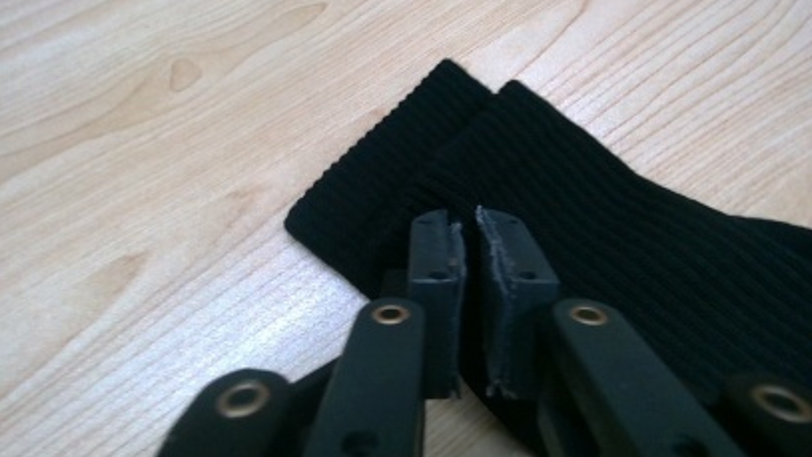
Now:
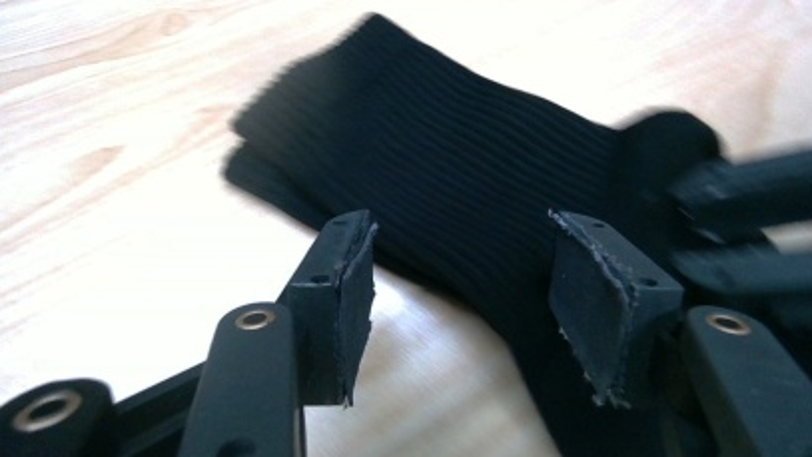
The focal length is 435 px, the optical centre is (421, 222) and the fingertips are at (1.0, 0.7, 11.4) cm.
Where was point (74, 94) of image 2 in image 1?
[81, 183]
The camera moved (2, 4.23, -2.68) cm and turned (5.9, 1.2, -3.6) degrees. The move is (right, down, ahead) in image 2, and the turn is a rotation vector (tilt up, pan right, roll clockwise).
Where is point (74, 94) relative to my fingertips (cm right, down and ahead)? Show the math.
Match in image 1: (81, 183)
Lens distortion: small
Without the rotation = (81, 183) rotated by (-5.9, -1.2, 3.6) degrees = (70, 206)
Parallax in y = 206 − 94 = 112 px
Pixels from centre = 206 − 222 = -16 px
Depth = (focal length × move down − pixels from centre × move ahead) ÷ parallax = (435 × 4.23 − (-16) × (-2.68)) ÷ 112 = (1840.05 − 42.88) ÷ 112 = 1797.17 ÷ 112 = 16.0 cm
Right of the camera ≈ -12.9 cm
Down from the camera ≈ -4.8 cm
From the fingertips = (right, down, depth) − fingertips = (-12.9, -4.8, 16.0) − (1.0, 0.7, 11.4) = (-13.9, -5.5, 4.6) cm
If I closed now, would that point be between the fingertips? no
